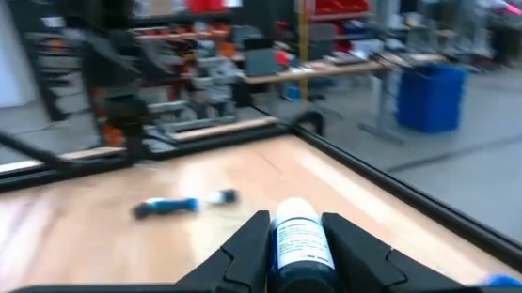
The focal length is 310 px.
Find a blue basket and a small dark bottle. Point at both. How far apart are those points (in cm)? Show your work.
Blue basket: at (431, 85), depth: about 280.3 cm
Small dark bottle: at (304, 281), depth: about 7.2 cm
Difference in the image plane: about 173.1 cm
Depth difference = 280.3 - 7.2 = 273.1 cm
Distance = sqrt(difference in the image plane^2 + depth difference^2) = sqrt(173.1^2 + 273.1^2) = 323.3 cm
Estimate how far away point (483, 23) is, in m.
4.798
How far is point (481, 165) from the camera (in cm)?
234.6
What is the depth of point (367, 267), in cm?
6.6
